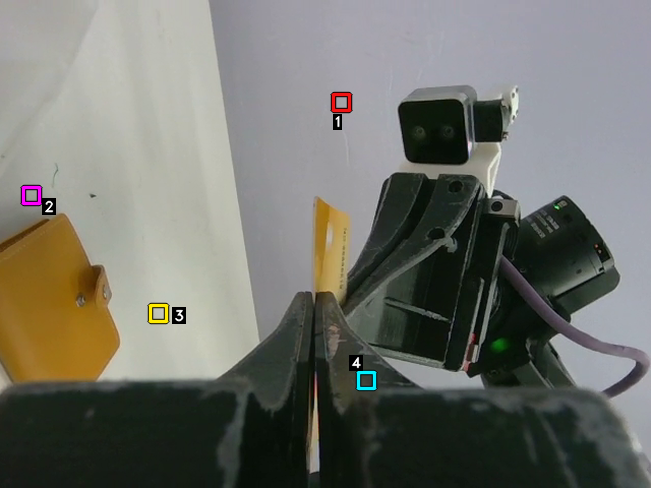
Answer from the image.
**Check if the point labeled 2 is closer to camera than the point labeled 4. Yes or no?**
No.

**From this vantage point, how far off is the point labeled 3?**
0.388 m.

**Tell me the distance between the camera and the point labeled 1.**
0.669 m.

